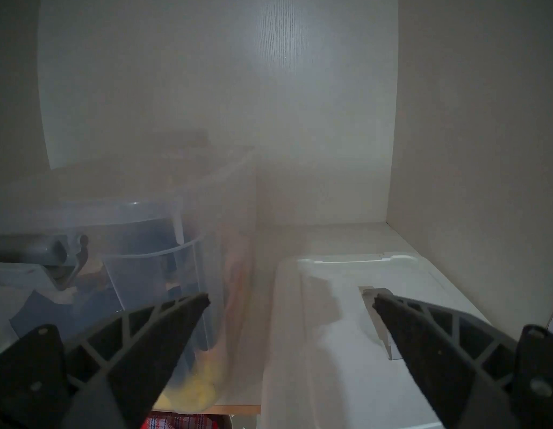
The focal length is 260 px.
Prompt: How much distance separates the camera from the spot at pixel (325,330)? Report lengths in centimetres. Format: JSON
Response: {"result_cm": 32.1}

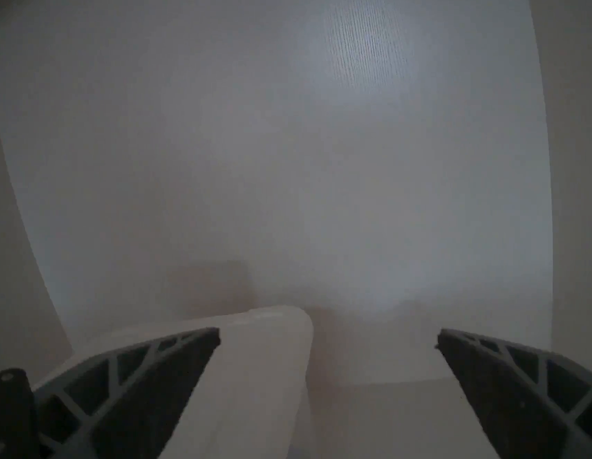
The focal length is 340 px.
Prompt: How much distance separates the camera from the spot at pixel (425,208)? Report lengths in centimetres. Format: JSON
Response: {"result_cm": 47.2}

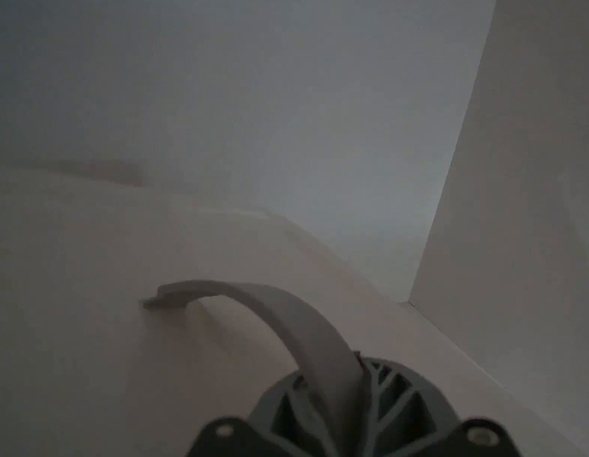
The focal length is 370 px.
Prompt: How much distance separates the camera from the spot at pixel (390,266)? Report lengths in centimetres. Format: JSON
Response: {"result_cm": 65.5}

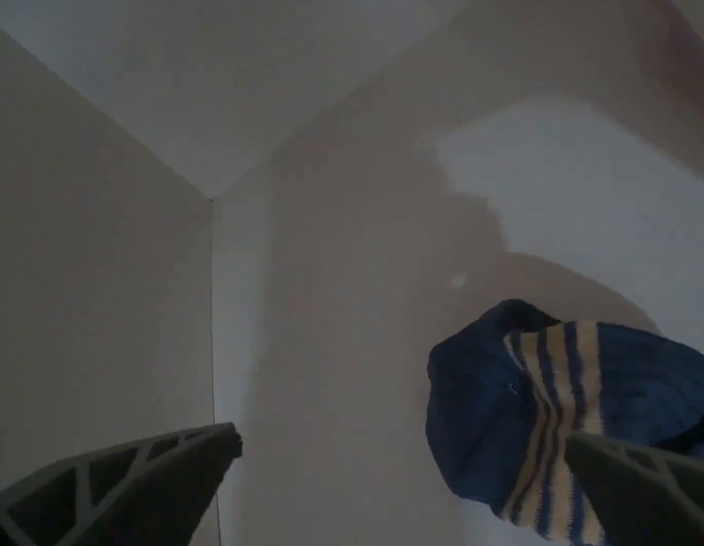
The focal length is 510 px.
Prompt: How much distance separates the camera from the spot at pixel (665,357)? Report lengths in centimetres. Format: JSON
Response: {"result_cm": 16.0}

